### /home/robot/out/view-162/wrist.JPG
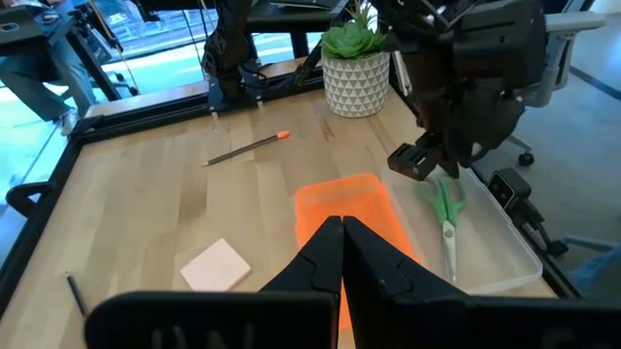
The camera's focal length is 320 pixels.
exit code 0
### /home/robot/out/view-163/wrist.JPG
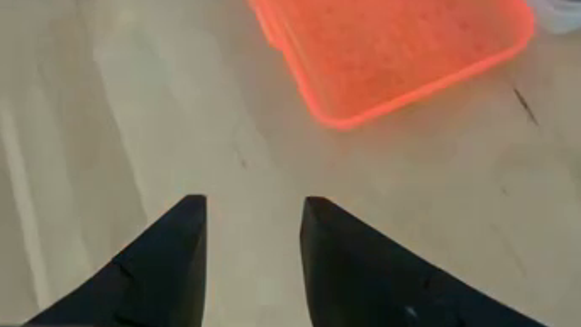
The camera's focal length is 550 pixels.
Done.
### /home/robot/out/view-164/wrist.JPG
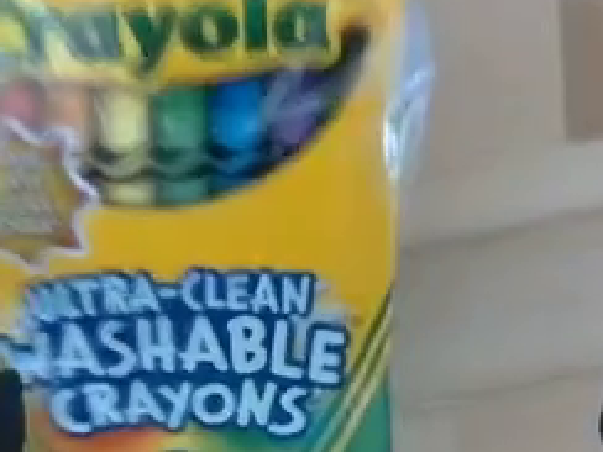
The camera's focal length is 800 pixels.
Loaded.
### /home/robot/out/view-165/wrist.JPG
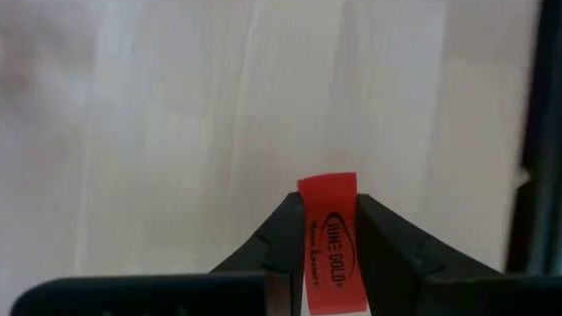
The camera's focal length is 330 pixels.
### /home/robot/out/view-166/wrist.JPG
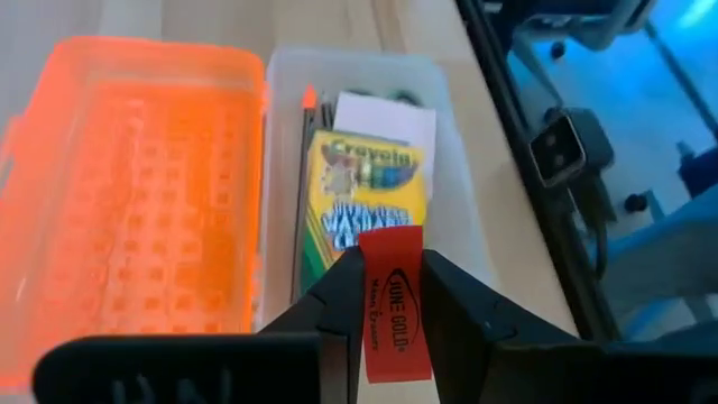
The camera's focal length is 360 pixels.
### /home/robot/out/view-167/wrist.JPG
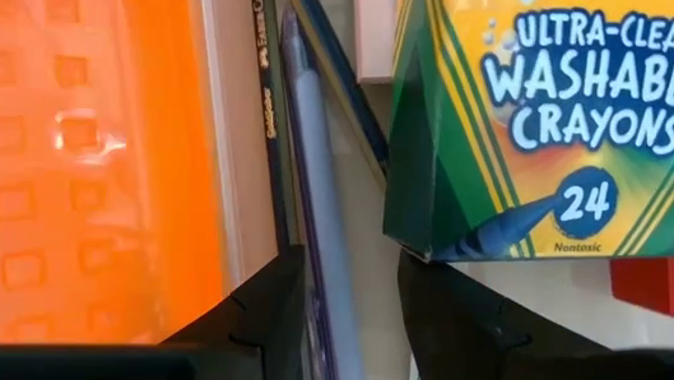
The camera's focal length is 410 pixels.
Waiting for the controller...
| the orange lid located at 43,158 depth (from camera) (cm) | 11.3 |
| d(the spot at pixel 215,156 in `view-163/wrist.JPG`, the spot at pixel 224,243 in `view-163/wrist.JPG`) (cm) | 5.9 |
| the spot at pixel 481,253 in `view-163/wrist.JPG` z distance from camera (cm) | 32.2 |
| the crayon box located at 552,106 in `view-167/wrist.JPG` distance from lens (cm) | 8.1 |
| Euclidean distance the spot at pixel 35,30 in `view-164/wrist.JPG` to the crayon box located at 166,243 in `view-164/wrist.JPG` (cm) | 3.5 |
